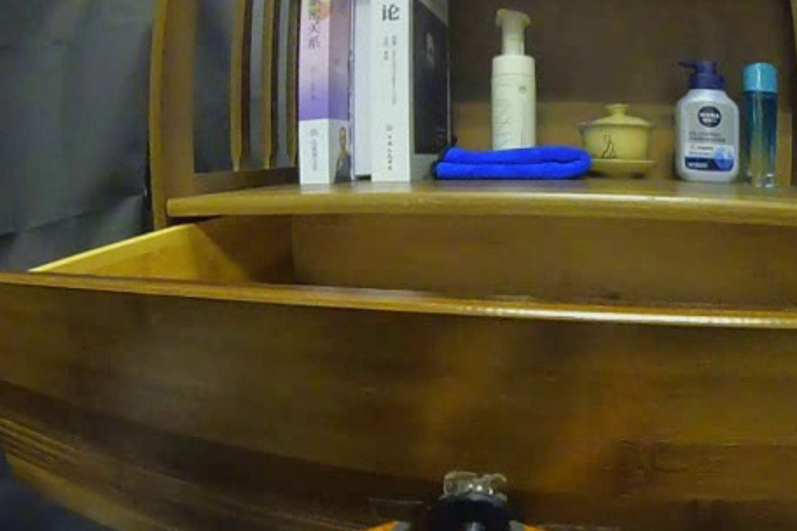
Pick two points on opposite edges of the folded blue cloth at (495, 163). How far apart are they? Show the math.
True size: about 13.5 cm
Opposite edges: (436, 163), (591, 163)
Apparent size = 591 - 436 = 155 px
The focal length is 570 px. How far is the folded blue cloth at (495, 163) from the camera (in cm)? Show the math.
Distance from the camera = focal length * true size / apparent size = 570 * 13.5 / 155 = 49.6 cm
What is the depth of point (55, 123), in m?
0.687
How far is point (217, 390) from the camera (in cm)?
16.7
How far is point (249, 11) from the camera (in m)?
0.411
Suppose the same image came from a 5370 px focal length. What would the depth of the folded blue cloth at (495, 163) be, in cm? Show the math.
Distance from the camera = focal length * true size / apparent size = 5370 * 13.5 / 155 = 467.7 cm
